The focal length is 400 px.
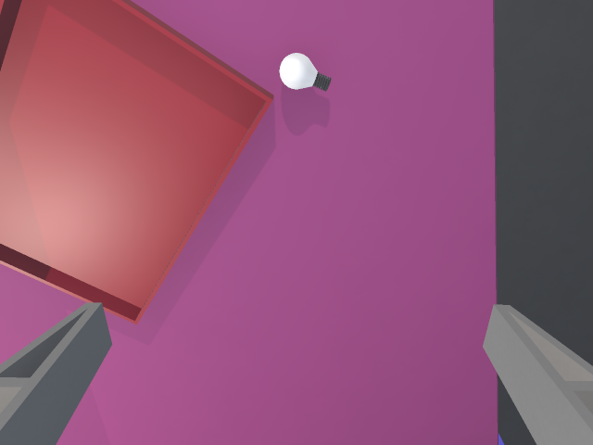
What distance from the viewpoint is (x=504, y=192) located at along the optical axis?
46.67 inches

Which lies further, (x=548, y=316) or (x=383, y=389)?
(x=548, y=316)

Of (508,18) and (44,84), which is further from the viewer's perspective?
(508,18)

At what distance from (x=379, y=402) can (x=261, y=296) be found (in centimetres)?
21.8

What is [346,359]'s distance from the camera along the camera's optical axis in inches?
18.43

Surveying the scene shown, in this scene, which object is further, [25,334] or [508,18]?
[508,18]

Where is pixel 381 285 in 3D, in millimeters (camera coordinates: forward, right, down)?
(422, 90, 66)

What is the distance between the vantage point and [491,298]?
0.431m

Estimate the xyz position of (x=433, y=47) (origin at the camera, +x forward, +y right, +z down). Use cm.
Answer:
(32.0, 11.0, -14.0)

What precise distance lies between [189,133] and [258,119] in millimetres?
67

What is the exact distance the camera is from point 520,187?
118.0cm

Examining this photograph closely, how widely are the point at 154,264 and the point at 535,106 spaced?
1.094 meters

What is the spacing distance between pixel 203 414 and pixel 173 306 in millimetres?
172

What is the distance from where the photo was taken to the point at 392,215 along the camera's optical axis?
38.6cm

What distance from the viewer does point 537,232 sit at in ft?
4.090

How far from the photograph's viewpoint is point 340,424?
51.8 centimetres

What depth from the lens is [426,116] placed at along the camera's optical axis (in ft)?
1.129
